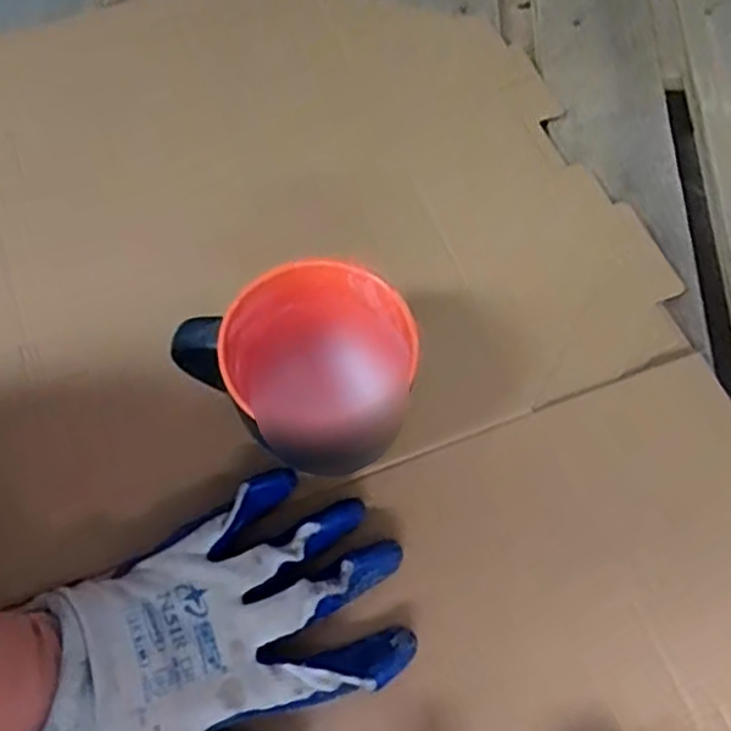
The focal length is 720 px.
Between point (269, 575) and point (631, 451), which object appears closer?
point (269, 575)

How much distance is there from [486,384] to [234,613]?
185 millimetres

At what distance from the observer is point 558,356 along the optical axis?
0.430 m

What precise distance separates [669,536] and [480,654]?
0.122 meters

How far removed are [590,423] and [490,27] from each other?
1.081 ft

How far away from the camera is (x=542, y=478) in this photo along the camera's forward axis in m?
0.397

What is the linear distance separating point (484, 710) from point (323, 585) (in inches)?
3.94

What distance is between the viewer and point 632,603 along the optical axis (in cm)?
37.3

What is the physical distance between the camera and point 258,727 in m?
0.337

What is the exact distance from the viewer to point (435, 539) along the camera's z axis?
1.257 ft

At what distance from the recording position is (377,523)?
0.383 meters

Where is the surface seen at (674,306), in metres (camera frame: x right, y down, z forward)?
(0.198, -0.038, 0.459)

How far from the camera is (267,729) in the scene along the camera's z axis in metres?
0.338

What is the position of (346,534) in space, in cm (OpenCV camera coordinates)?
(-1.0, 8.8, 37.4)

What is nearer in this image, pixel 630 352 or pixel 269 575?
pixel 269 575

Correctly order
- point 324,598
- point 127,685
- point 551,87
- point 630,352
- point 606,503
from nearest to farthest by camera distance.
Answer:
point 127,685 < point 324,598 < point 606,503 < point 630,352 < point 551,87

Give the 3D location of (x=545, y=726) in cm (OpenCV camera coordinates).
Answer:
(8.7, 17.4, 34.6)

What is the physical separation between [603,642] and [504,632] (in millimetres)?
50

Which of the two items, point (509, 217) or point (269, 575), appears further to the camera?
point (509, 217)

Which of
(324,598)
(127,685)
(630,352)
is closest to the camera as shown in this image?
(127,685)

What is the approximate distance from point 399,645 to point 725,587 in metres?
0.179

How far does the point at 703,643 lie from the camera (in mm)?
367

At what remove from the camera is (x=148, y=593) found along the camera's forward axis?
339 mm
